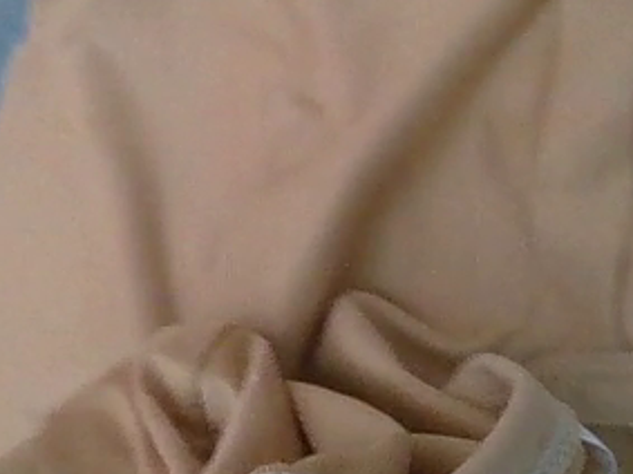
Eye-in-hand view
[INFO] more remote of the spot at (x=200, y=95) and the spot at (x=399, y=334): the spot at (x=200, y=95)
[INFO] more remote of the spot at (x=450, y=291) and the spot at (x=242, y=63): the spot at (x=242, y=63)
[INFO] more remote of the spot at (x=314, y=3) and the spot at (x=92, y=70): the spot at (x=92, y=70)
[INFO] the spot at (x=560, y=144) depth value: 17.3 centimetres
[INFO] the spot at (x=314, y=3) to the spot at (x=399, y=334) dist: 8.3 centimetres
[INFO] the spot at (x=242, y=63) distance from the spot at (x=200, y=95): 1.8 centimetres
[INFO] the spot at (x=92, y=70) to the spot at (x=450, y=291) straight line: 13.8 centimetres
